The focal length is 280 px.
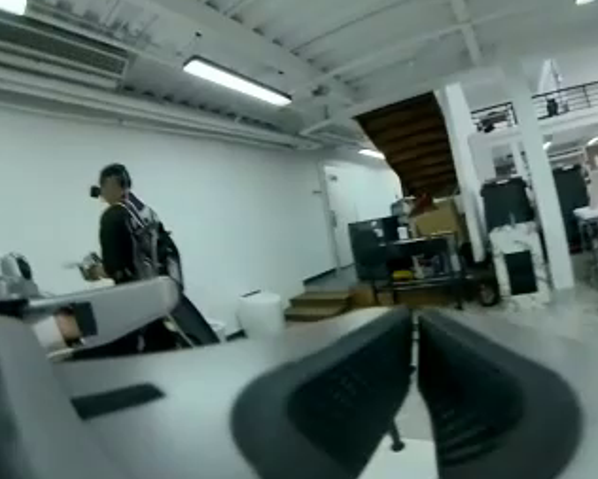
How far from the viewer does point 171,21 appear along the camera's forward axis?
6.353 ft

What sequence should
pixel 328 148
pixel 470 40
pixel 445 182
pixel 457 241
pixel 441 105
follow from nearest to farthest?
pixel 470 40 < pixel 457 241 < pixel 441 105 < pixel 445 182 < pixel 328 148

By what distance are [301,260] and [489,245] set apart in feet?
9.47

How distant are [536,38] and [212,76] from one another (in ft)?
10.79

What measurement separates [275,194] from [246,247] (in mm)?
939

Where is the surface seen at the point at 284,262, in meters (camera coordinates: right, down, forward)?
(-0.213, 0.338, 4.559)

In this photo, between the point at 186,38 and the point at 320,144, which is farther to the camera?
the point at 320,144

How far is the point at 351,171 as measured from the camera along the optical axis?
18.149 ft

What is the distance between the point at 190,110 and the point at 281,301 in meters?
2.36

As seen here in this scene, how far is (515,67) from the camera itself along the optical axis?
199.7 cm

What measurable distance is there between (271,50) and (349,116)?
1579mm

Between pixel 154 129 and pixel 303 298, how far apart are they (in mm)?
2807

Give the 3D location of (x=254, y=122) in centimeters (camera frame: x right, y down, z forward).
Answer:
(-71.1, -162.6, 406.2)

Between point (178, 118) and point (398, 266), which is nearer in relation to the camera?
point (178, 118)

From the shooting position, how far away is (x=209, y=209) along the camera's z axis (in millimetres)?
3694

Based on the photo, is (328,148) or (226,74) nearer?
(226,74)

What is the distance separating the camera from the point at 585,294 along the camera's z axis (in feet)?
5.94

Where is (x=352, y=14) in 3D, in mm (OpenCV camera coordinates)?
(298, -1811, 1869)

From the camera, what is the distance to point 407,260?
11.185 feet

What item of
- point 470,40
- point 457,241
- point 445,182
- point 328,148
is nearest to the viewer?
point 470,40

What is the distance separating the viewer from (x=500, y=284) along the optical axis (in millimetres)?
2268

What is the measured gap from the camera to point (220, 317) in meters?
3.70

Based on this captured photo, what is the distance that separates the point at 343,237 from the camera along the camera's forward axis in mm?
5396
